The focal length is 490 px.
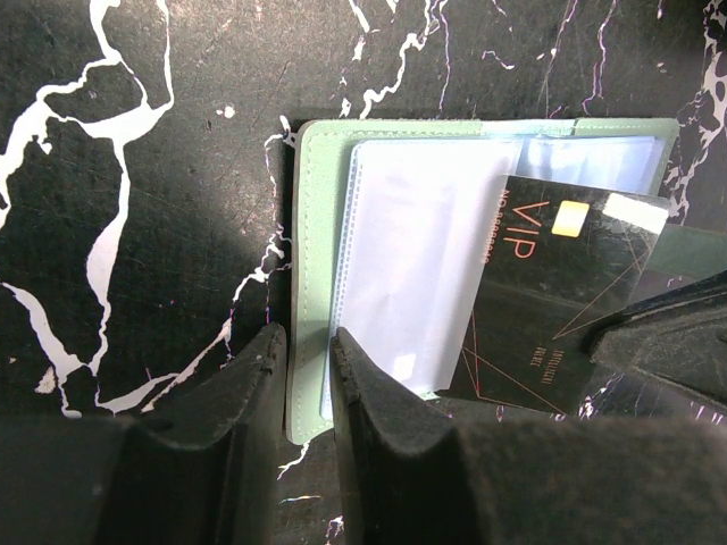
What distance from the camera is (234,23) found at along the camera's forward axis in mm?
110

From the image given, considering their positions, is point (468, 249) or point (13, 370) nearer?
point (13, 370)

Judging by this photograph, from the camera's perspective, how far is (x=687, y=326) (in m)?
0.163

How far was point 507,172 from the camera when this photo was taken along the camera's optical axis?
15.8 cm

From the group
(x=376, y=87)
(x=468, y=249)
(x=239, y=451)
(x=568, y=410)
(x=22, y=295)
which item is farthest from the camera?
(x=568, y=410)

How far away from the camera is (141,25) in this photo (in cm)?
10.1

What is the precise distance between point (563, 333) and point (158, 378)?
5.19 inches

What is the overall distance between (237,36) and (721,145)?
0.216 metres

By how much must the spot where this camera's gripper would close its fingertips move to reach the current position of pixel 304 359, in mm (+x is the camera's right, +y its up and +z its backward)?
(0, -8, -2)

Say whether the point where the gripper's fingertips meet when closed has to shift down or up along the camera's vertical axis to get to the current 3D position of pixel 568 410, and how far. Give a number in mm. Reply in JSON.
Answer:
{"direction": "down", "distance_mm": 31}

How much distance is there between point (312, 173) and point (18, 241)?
72 mm

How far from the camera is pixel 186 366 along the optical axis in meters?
0.137

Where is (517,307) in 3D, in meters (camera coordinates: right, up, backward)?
(0.051, -0.012, -0.171)

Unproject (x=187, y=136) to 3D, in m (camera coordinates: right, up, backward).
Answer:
(-0.042, 0.032, -0.114)

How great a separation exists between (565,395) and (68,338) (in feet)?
0.537

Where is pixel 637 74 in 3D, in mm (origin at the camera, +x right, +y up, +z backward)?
(96, 70, -183)

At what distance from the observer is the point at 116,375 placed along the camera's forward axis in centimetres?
12.7

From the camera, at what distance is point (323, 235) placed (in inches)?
5.42

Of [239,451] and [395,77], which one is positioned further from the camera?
[395,77]

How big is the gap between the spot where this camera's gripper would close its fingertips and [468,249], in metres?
0.059

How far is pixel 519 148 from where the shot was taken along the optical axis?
0.159m

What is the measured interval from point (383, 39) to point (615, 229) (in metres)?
0.090

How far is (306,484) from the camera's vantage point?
18.0 centimetres

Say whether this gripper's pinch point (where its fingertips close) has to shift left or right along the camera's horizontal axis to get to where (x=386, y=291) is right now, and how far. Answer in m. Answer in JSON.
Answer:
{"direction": "right", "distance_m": 0.025}

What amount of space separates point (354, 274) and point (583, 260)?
0.073 meters

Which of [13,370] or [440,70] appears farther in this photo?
[440,70]

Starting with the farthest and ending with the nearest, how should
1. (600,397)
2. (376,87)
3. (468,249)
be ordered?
(600,397) > (468,249) > (376,87)
